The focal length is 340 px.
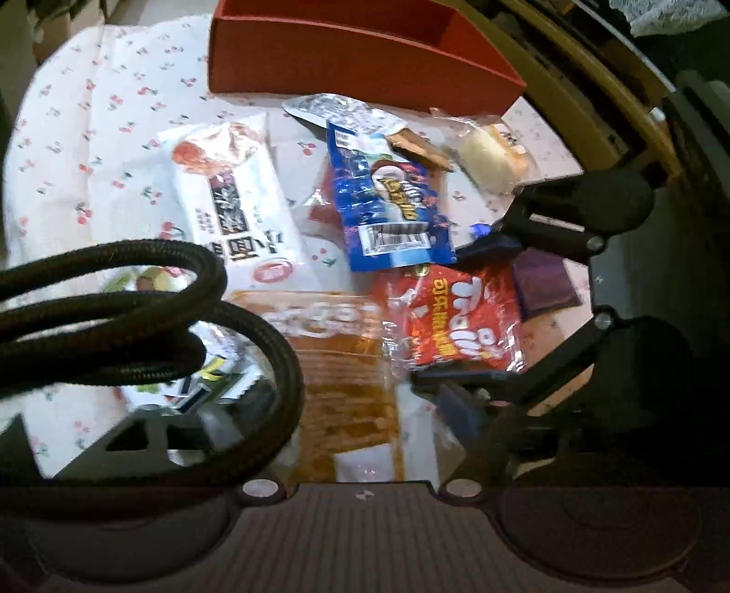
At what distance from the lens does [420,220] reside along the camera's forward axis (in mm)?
187

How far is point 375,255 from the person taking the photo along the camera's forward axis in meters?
0.174

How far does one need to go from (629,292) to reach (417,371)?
0.113m

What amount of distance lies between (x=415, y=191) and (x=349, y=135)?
5.6cm

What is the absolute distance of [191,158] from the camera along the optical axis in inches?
6.51

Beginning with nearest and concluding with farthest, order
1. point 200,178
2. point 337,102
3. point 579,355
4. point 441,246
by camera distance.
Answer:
1. point 579,355
2. point 200,178
3. point 441,246
4. point 337,102

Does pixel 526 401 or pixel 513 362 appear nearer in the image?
pixel 526 401

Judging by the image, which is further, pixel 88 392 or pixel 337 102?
pixel 337 102

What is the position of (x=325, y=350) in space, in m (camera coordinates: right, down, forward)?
(-0.018, 0.024, 0.152)

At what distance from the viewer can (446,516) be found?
0.050m

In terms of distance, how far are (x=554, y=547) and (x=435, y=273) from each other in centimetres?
15.7

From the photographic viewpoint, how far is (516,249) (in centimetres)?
17.0

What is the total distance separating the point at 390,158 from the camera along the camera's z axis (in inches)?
7.89

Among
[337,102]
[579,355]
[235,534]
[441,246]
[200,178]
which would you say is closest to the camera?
[235,534]

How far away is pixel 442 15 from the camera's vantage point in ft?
1.080

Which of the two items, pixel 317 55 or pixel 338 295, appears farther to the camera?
pixel 317 55

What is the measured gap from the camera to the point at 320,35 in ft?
0.636

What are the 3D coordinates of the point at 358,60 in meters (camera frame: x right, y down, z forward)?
(-0.005, -0.183, 0.222)

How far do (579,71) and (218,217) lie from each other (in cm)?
62.5

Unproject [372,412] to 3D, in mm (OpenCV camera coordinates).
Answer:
(3, 51, 147)

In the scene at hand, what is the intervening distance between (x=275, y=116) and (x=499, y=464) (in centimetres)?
25.5

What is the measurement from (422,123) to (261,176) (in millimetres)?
180

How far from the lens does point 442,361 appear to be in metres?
0.181
